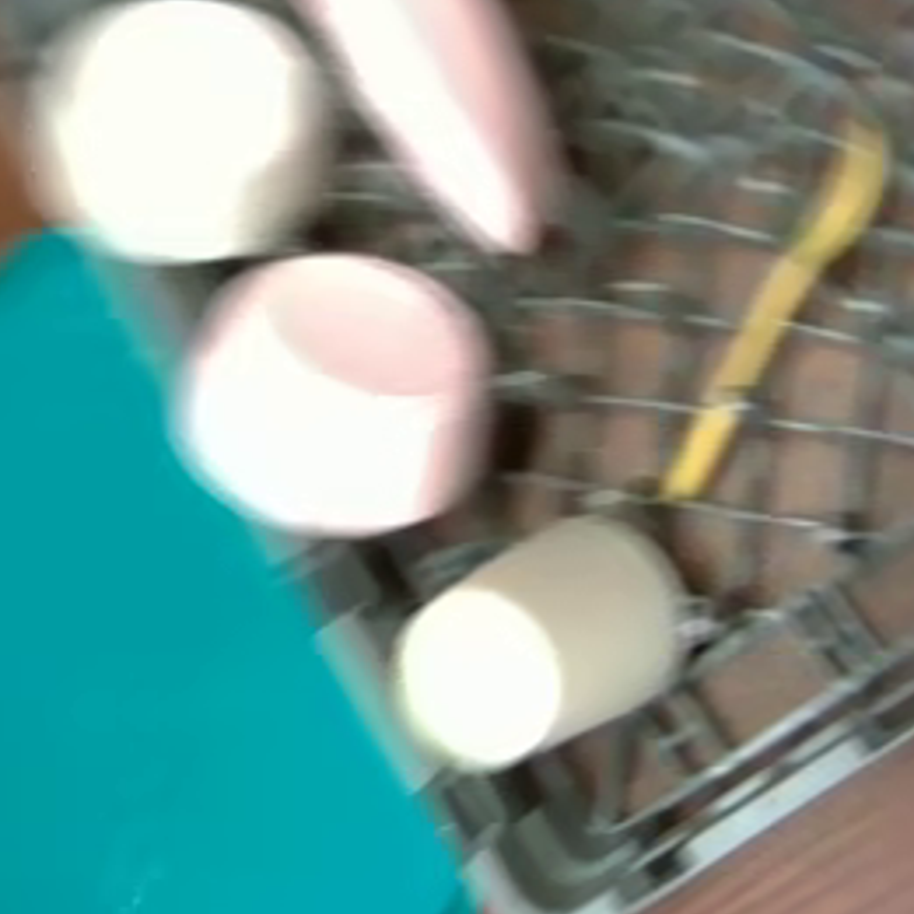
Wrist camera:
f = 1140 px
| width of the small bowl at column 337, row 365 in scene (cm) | 11.5 |
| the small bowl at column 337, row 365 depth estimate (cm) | 41.1 |
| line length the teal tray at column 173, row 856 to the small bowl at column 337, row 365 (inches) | 11.5 |
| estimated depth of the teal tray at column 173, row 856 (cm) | 55.4 |
